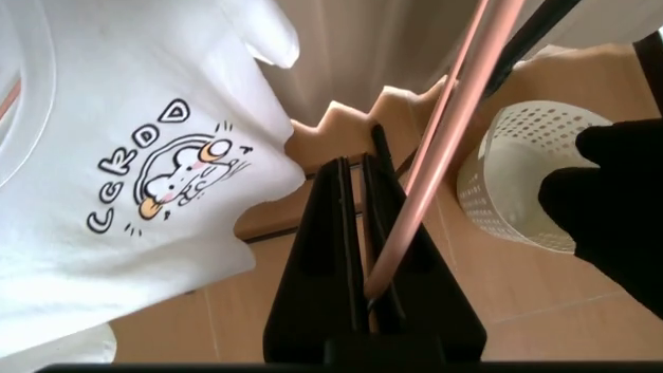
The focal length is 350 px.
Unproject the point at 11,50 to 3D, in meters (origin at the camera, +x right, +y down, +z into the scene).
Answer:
(-0.204, -0.087, 0.217)

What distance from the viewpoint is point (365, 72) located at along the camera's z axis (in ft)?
3.095

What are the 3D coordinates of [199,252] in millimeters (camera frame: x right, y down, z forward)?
(-232, 116, 609)

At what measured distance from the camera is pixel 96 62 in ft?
0.887

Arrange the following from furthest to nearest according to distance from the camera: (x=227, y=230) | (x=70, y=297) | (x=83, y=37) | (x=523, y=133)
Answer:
1. (x=523, y=133)
2. (x=227, y=230)
3. (x=70, y=297)
4. (x=83, y=37)

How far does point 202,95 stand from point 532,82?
1229mm

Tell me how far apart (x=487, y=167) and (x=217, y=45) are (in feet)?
3.307

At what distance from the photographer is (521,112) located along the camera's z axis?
0.928 m

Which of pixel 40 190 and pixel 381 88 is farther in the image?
pixel 381 88

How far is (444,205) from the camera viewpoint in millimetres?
1173

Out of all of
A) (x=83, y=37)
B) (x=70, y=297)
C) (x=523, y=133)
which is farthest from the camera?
(x=523, y=133)

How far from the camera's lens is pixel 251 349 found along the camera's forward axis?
112.0cm

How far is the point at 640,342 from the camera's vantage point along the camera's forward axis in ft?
3.521

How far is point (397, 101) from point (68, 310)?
44.10 inches

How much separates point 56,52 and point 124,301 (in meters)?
0.302

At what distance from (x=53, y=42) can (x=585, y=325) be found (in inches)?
56.20

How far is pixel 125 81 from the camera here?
0.301 meters

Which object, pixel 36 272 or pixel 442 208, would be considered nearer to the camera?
pixel 36 272

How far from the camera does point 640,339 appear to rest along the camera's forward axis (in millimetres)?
1075

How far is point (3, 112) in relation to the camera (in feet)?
0.733

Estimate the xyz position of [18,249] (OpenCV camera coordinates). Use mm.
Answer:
(-252, 51, 274)

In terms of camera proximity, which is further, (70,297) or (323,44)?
(323,44)

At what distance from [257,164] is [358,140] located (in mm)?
679
